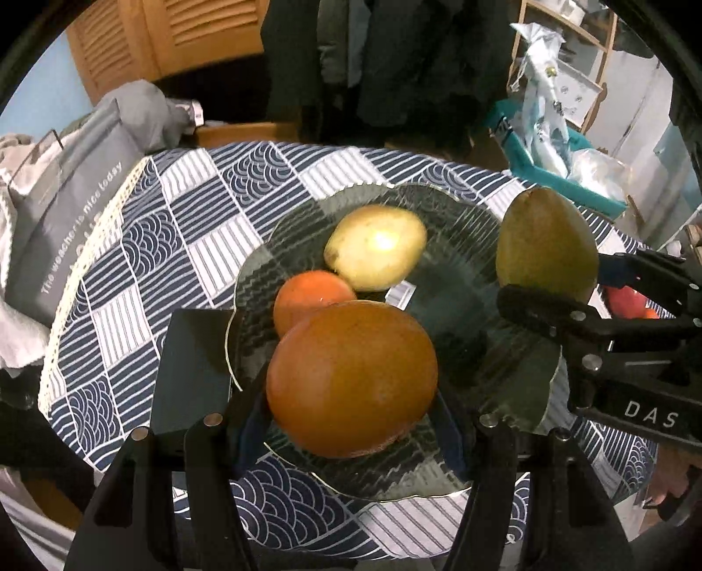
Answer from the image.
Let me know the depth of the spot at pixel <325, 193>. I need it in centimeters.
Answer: It's 26.9 centimeters away.
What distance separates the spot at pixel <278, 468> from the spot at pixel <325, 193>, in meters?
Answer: Best guess: 0.256 meters.
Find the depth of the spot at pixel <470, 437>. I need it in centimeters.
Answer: 6.4 centimeters or so.
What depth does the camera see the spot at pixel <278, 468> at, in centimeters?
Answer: It's roughly 15.8 centimeters from the lens.
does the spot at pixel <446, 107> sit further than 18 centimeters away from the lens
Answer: yes
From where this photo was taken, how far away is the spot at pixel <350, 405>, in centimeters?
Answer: The depth is 7.2 centimeters.
